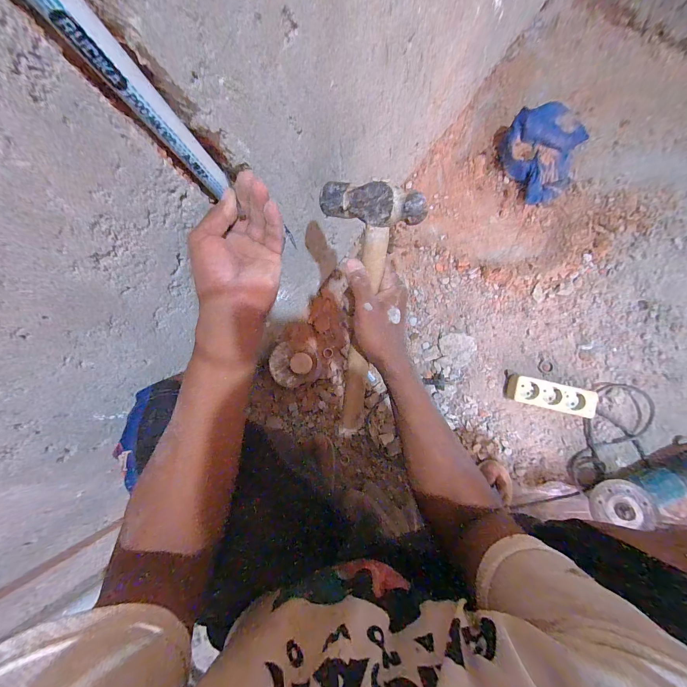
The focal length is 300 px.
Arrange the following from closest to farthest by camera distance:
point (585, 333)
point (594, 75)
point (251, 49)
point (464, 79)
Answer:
point (251, 49)
point (464, 79)
point (585, 333)
point (594, 75)

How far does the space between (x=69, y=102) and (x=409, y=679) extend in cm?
39.8

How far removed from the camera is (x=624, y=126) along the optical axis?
2.356ft

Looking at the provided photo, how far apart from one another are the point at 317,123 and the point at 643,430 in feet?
2.692

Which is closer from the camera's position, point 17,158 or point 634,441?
point 17,158

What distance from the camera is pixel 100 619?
0.598ft

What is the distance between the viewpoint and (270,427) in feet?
2.264

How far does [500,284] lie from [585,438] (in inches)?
14.55

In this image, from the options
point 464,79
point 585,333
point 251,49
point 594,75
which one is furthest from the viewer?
point 594,75

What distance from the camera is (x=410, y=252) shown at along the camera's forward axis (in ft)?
2.351

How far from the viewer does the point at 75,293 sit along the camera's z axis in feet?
0.801

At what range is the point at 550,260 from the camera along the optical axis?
68.0 centimetres

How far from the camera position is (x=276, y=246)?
30.3cm

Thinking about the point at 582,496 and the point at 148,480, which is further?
the point at 582,496

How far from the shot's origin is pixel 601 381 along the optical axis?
2.126ft

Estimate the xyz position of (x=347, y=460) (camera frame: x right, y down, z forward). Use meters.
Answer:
(0.009, 0.269, 0.697)

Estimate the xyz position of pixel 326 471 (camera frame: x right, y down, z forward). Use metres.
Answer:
(-0.038, 0.293, 0.694)

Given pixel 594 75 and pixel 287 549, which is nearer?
pixel 287 549

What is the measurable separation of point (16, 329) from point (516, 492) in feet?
2.707

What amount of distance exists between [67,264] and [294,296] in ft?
1.291

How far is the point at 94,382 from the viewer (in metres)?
0.323

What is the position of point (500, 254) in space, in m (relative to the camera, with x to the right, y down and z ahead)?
(0.362, -0.203, 0.703)

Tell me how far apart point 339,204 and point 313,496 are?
23.83 inches
